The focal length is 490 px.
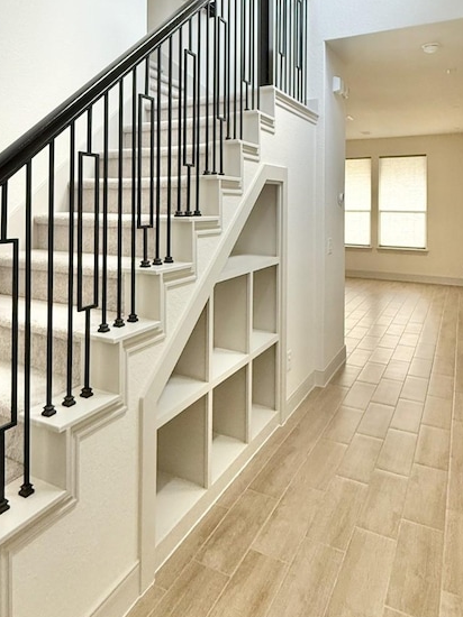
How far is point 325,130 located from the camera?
377cm

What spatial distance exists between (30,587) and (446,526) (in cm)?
179

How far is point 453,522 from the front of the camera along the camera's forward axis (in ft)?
7.61

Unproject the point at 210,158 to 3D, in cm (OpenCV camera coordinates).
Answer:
(-12, -80, 256)

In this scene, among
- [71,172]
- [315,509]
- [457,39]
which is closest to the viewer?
[71,172]

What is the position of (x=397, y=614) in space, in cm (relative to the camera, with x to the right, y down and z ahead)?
(57, 106, 179)

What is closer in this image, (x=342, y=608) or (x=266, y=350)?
(x=342, y=608)

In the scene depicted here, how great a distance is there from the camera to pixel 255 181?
8.71 ft

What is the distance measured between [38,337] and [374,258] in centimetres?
905

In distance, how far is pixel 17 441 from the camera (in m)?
1.51

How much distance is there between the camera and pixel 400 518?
7.65 ft

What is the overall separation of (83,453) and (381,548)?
136 centimetres

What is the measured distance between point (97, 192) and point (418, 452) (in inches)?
93.4

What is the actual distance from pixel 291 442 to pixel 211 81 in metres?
2.93

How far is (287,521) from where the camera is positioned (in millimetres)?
2291

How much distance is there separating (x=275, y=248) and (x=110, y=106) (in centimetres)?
149

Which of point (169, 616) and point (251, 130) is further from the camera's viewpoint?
point (251, 130)

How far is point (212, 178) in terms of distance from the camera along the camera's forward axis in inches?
87.8

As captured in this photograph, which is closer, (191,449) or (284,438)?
(191,449)

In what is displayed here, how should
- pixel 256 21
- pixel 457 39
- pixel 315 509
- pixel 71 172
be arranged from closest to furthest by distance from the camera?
pixel 71 172
pixel 315 509
pixel 256 21
pixel 457 39

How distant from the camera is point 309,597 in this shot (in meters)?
1.85

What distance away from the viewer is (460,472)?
2.75 m

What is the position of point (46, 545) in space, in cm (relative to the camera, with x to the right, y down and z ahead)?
(-52, 66, 136)
